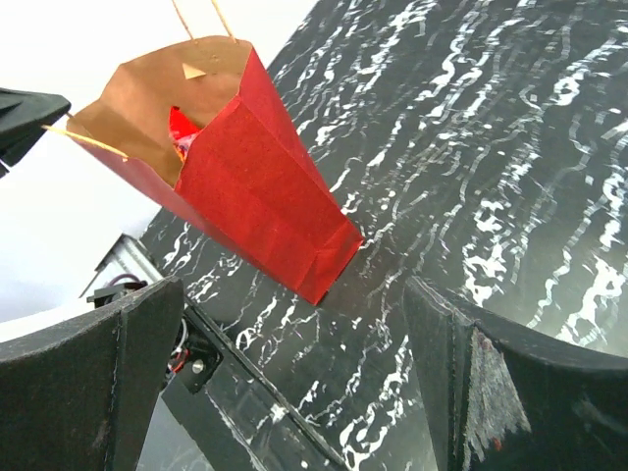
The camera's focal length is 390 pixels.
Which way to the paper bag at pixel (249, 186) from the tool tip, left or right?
Hmm, left.
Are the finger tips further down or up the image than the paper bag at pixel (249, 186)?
In the image, the finger tips appear further down.
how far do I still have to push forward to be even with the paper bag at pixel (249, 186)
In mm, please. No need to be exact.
The paper bag at pixel (249, 186) is 202 mm ahead.
